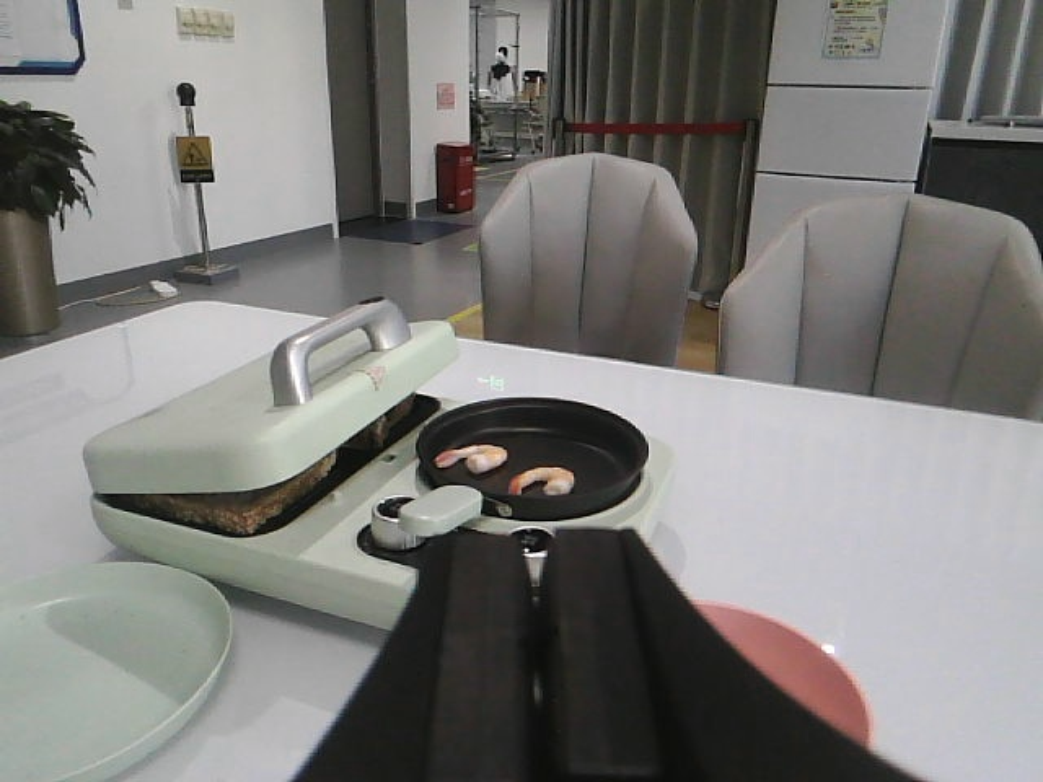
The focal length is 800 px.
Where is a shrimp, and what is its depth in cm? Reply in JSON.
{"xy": [559, 479], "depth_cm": 54.3}
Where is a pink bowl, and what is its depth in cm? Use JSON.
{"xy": [779, 652], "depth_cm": 42.0}
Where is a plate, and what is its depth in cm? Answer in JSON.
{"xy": [114, 647], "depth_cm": 46.8}
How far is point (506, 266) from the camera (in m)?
1.809
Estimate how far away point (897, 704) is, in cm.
44.2
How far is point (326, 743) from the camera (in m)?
0.070
